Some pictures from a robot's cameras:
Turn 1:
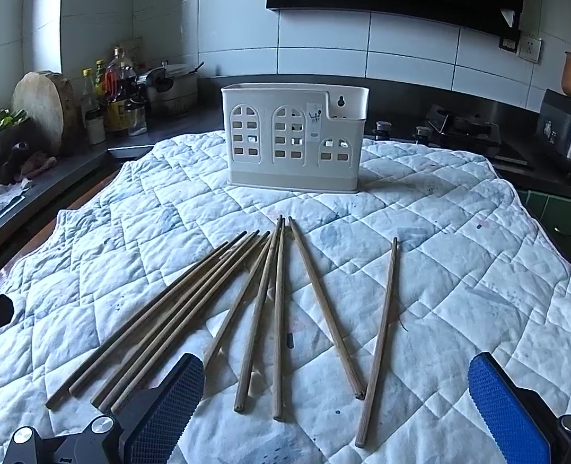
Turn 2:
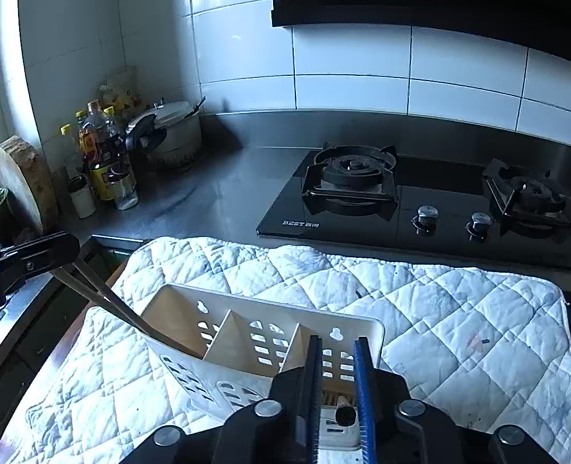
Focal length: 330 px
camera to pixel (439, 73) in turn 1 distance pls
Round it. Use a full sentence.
Pixel (439, 73) in turn 1 is at a depth of 101cm.
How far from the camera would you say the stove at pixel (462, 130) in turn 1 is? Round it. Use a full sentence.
Seen from the camera, the stove at pixel (462, 130) in turn 1 lies at a depth of 84cm.
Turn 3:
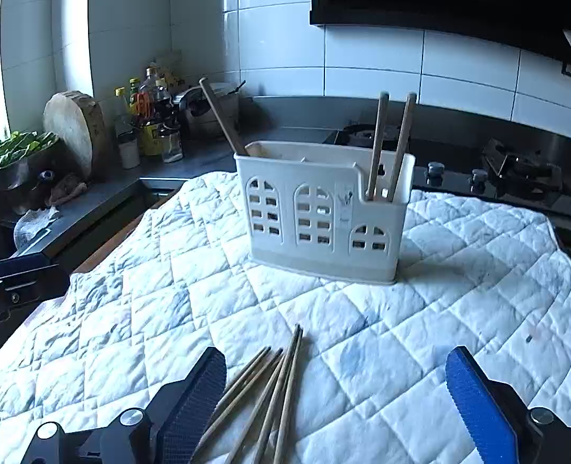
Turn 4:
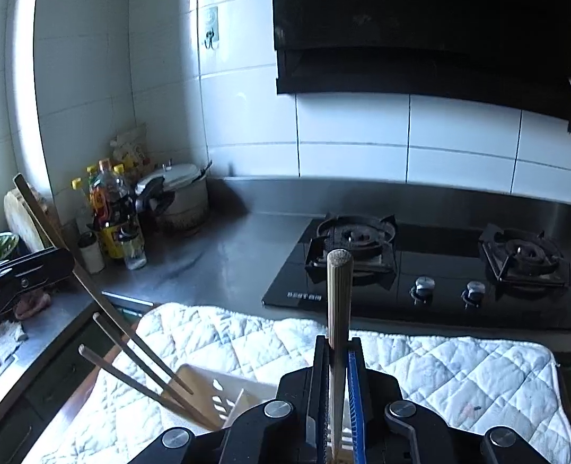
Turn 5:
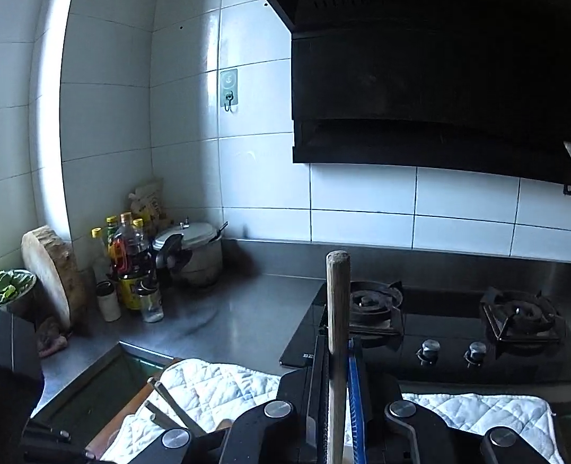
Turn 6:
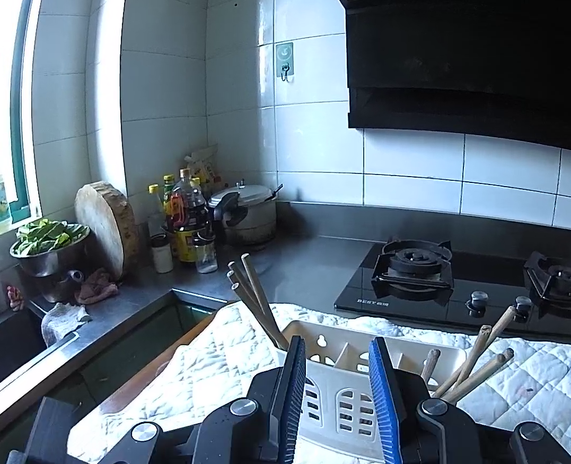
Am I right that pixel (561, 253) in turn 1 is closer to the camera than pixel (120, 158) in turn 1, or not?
yes
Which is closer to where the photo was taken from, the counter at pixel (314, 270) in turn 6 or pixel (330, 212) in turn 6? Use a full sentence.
In the comparison between the counter at pixel (314, 270) in turn 6 and pixel (330, 212) in turn 6, the closer to the camera is the counter at pixel (314, 270) in turn 6.
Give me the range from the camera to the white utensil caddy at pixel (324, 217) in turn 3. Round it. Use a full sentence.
The distance between the lens and the white utensil caddy at pixel (324, 217) in turn 3 is 35cm.
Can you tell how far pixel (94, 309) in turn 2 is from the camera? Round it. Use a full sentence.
The camera sees pixel (94, 309) in turn 2 at a depth of 46cm.
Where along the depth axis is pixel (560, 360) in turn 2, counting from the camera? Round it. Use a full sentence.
The camera sees pixel (560, 360) in turn 2 at a depth of 28cm.
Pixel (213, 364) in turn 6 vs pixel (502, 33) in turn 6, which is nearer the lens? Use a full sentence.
Comparing pixel (213, 364) in turn 6 and pixel (502, 33) in turn 6, the smaller distance from the camera belongs to pixel (213, 364) in turn 6.
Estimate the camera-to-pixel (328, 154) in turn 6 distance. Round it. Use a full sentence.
The camera sees pixel (328, 154) in turn 6 at a depth of 110cm.
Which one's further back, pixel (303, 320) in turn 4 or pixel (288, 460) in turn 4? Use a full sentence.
Given pixel (303, 320) in turn 4 and pixel (288, 460) in turn 4, the farther one from the lens is pixel (303, 320) in turn 4.
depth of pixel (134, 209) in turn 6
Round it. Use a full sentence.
The distance from the camera to pixel (134, 209) in turn 6 is 102cm.
